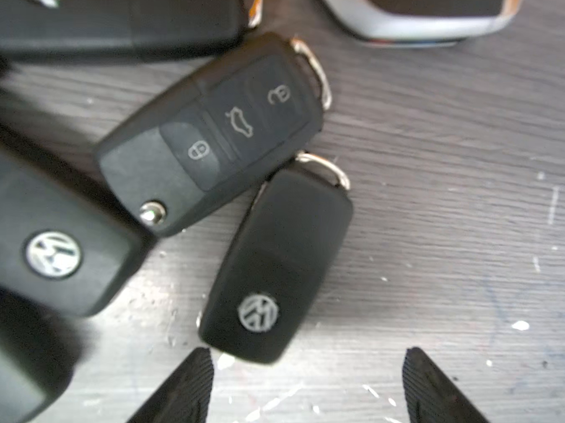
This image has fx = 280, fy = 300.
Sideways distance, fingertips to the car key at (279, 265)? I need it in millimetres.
Left by 13 mm.
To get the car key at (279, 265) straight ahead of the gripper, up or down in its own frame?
Up.
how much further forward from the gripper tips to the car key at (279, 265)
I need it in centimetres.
0.8 cm.
